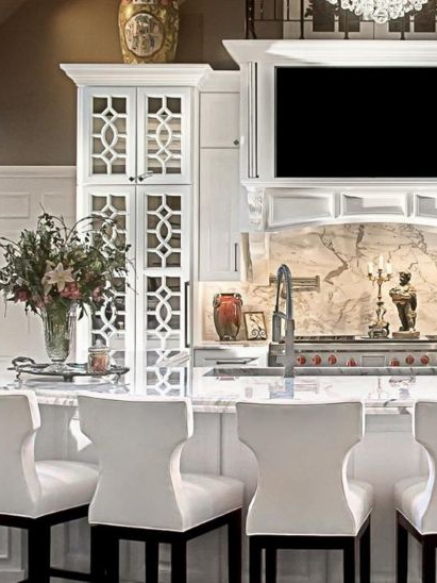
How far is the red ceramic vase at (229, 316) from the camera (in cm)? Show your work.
Endpoints: (227, 292), (227, 341)
Physical size ≈ 32.7 cm
Apparent size = 341 − 292 = 49 px
Focal length ≈ 960 px
Depth = focal length × physical size / apparent size = 960 × 32.7 / 49 = 640.7 cm
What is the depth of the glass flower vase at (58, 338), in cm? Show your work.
Endpoints: (58, 304), (58, 370)
Physical size ≈ 28.2 cm
Apparent size = 370 − 304 = 66 px
Depth = focal length × physical size / apparent size = 960 × 28.2 / 66 = 410.2 cm
